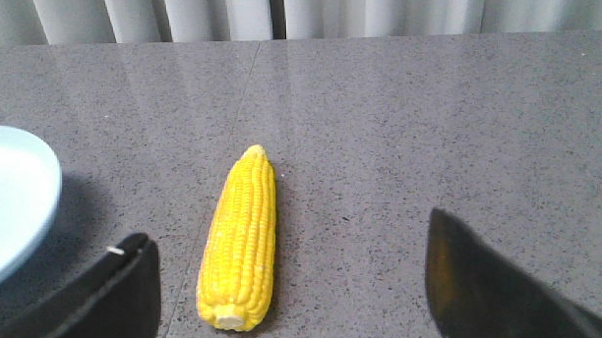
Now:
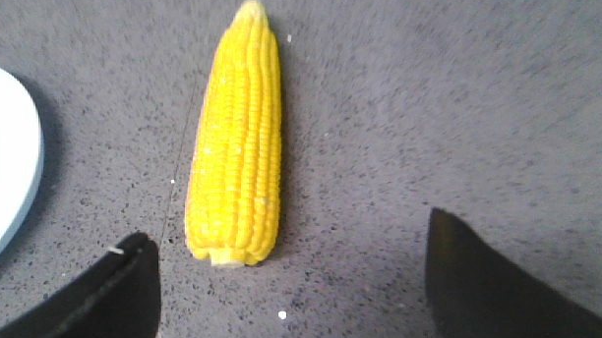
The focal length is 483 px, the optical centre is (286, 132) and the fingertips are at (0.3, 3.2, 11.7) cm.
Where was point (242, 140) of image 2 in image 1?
[246, 226]
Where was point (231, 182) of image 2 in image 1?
[237, 253]
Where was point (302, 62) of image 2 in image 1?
[292, 191]
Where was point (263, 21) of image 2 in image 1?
[264, 156]
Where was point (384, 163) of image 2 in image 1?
[356, 260]
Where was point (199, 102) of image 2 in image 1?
[210, 217]
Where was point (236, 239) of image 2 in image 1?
[239, 293]
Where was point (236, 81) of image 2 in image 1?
[243, 189]
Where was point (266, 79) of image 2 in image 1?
[265, 190]
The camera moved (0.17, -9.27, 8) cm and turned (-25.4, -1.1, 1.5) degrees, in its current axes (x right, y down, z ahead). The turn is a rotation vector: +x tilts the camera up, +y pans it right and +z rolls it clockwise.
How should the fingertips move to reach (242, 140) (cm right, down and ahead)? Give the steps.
Same point in image 1: (246, 226)
Lens distortion: small
Without the rotation = (246, 226) rotated by (25.4, 1.1, -1.5) degrees = (255, 9)
Disparity in y = 9 - 140 = -131 px
Pixels from centre = 9 - 132 = -123 px
Depth = (focal length · move down - pixels from centre · move ahead) / disparity = (483 · (-9.27) - (-123) · 8) / (-131) = (-4477.41 - (-984)) / (-131) = -3493.41 / (-131) = 26.7 cm
Right of the camera = (x - centre x) · depth / focal length = (242 - 286) · 26.7 / 483 = -2.4 cm
Down from the camera = (y - centre y) · depth / focal length = (140 - 132) · 26.7 / 483 = 0.4 cm
Offset = (right, down, depth) - fingertips = (-2.4, 0.4, 26.7) - (0.3, 3.2, 11.7) = (-2.7, -2.8, 15.0) cm
Between the fingers? no
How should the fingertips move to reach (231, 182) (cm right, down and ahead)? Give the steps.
Same point in image 1: (237, 253)
Lens distortion: small
Without the rotation = (237, 253) rotated by (25.4, 1.1, -1.5) degrees = (247, 36)
Disparity in y = 36 - 182 = -146 px
Pixels from centre = 36 - 132 = -96 px
Depth = (focal length · move down - pixels from centre · move ahead) / disparity = (483 · (-9.27) - (-96) · 8) / (-146) = (-4477.41 - (-768)) / (-146) = -3709.41 / (-146) = 25.4 cm
Right of the camera = (x - centre x) · depth / focal length = (231 - 286) · 25.4 / 483 = -2.9 cm
Down from the camera = (y - centre y) · depth / focal length = (182 - 132) · 25.4 / 483 = 2.6 cm
Offset = (right, down, depth) - fingertips = (-2.9, 2.6, 25.4) - (0.3, 3.2, 11.7) = (-3.2, -0.6, 13.7) cm
Between the fingers? no
